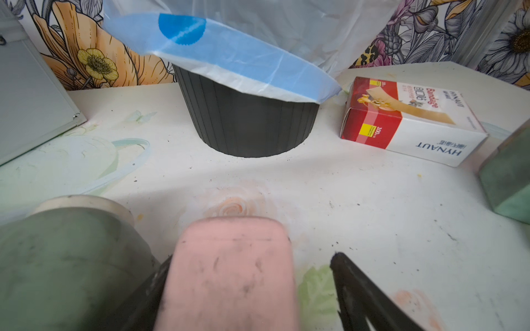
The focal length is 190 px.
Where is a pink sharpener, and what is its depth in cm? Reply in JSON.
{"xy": [229, 272], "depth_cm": 7.1}
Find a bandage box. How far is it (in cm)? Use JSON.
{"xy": [413, 120], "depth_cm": 20.7}
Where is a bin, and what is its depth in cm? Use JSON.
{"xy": [249, 123], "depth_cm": 19.5}
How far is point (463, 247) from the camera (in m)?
0.155
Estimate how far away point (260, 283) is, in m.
0.069
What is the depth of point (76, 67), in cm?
36.5
